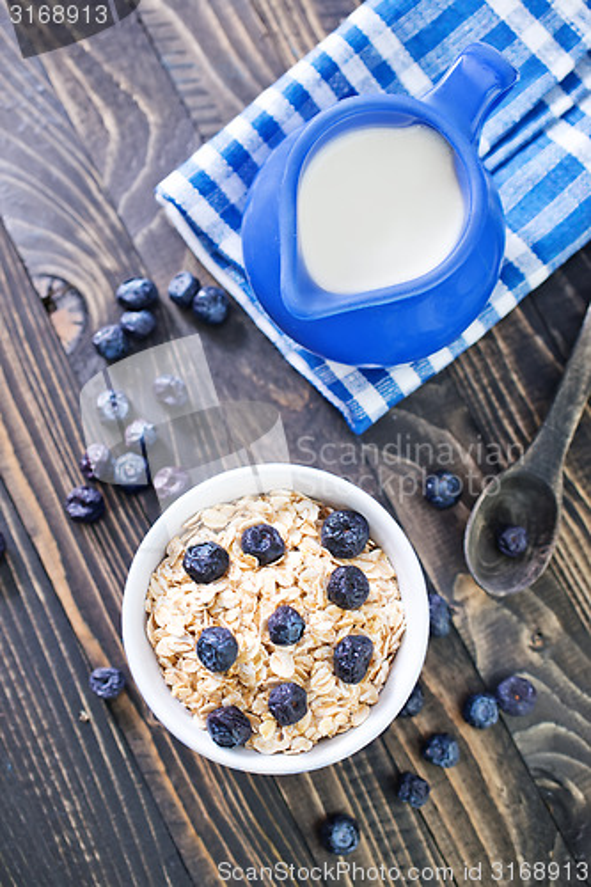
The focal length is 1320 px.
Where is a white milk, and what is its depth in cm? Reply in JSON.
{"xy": [378, 208], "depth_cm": 45.7}
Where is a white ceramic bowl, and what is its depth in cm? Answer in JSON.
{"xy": [254, 486], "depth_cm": 47.8}
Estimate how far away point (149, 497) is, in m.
0.526
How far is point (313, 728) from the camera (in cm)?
45.9
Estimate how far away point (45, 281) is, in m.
0.532
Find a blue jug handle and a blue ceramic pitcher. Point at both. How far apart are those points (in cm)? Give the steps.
Blue jug handle: at (472, 87), depth ≈ 43.8 cm
Blue ceramic pitcher: at (405, 302), depth ≈ 44.8 cm
Gap across the image ≈ 7.3 cm
Depth gap = 44.8 - 43.8 = 1.0 cm
Distance = √(gap across the image² + depth gap²) = √(7.3² + 1.0²) = 7.4 cm
